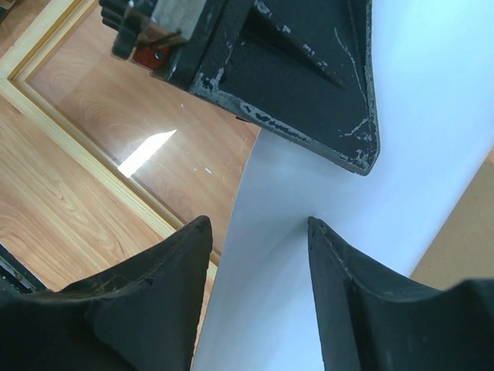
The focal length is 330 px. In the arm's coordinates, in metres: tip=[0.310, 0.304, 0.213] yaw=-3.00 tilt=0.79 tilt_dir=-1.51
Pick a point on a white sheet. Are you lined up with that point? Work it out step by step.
White sheet: at (462, 50)
Spot straight below the gripper: (259, 223)
Gap right in the picture ~ 0.080 m
Gap up in the picture ~ 0.070 m
Picture right, in the arm's axes = (cos(yaw), sin(yaw)) = (cos(-3.00), sin(-3.00)) = (-0.990, -0.141)
Picture up, in the arm's axes = (-sin(yaw), cos(yaw)) = (0.141, -0.990)
Move = gap right * picture right + gap up * picture up = 0.080 * (-0.990, -0.141) + 0.070 * (0.141, -0.990) = (-0.069, -0.081) m
Goal = tip + move = (0.310, 0.304) + (-0.069, -0.081) = (0.241, 0.223) m
Length of the move = sqrt((-0.069)**2 + (-0.081)**2) = 0.106 m
Lined up (within 0.02 m)? 0.106 >= 0.02, so no
